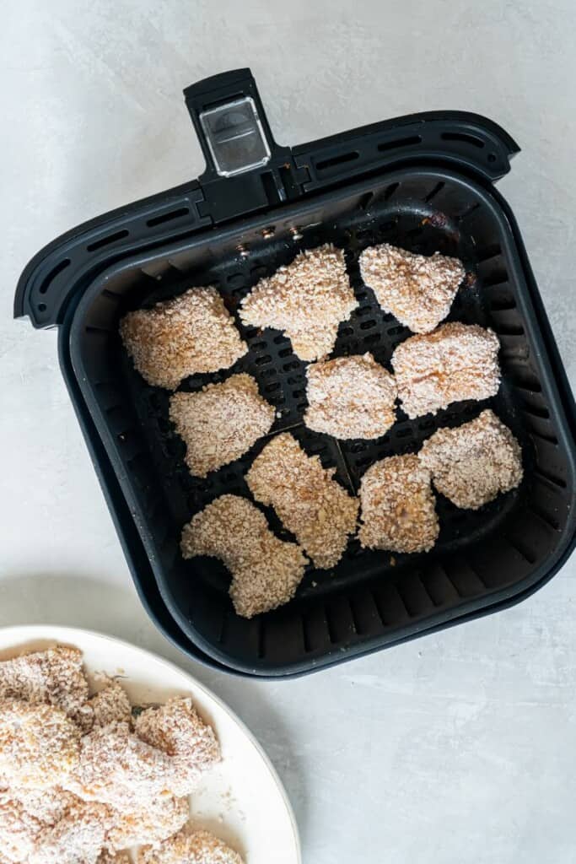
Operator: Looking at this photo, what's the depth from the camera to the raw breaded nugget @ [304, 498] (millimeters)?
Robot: 646
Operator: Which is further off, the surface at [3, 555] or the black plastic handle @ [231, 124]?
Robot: surface at [3, 555]
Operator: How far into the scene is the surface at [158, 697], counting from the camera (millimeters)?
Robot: 665
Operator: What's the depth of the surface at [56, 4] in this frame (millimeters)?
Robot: 665
